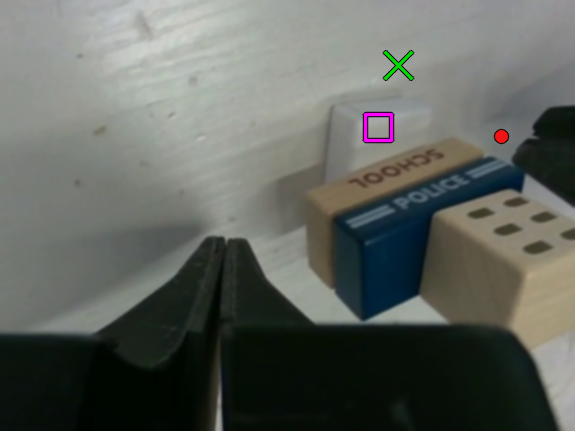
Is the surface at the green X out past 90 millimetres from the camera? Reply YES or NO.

YES

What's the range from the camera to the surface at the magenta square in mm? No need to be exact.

151 millimetres

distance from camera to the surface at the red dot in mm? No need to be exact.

204 millimetres

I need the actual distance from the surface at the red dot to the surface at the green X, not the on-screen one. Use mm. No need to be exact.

67 millimetres

